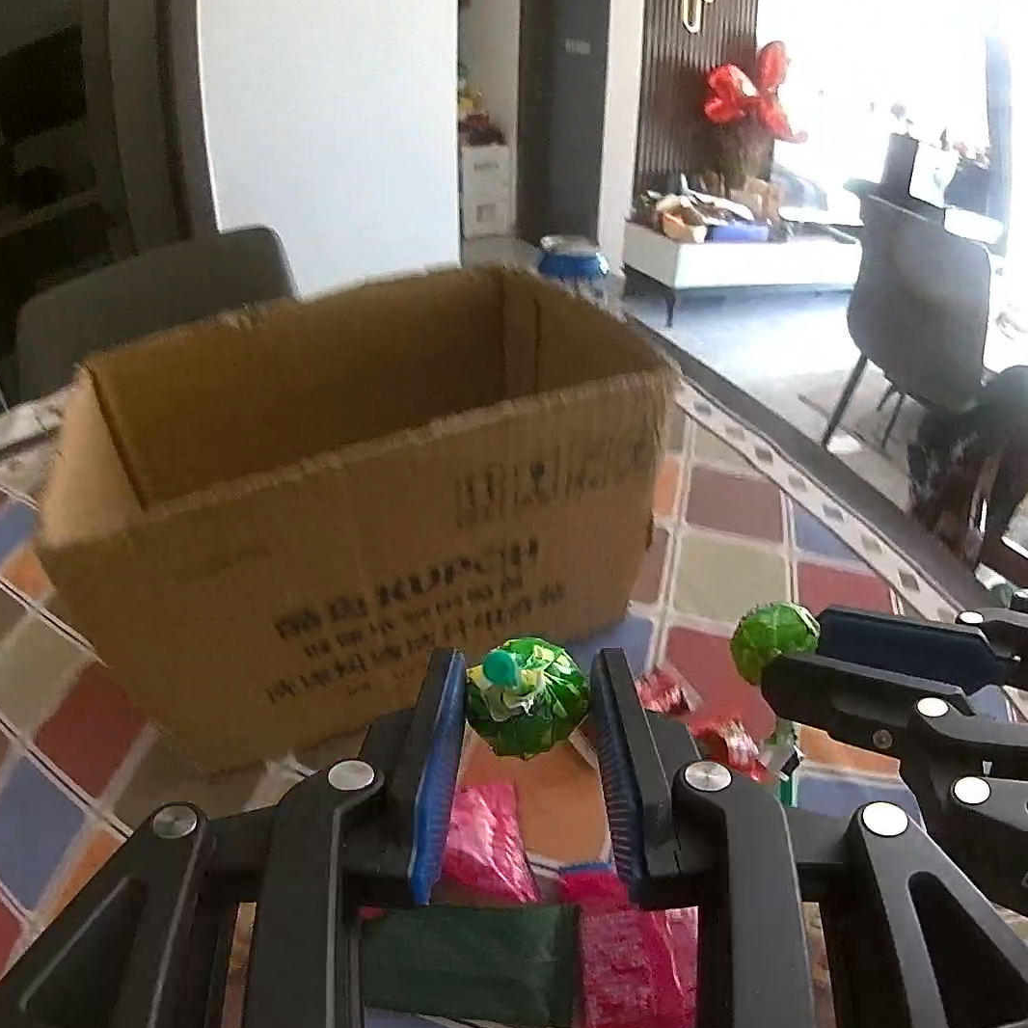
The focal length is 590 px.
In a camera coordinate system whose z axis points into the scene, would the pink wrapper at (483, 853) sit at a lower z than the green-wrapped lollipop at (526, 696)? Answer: no
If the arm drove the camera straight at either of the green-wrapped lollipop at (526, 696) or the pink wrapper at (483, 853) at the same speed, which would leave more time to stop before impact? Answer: the pink wrapper
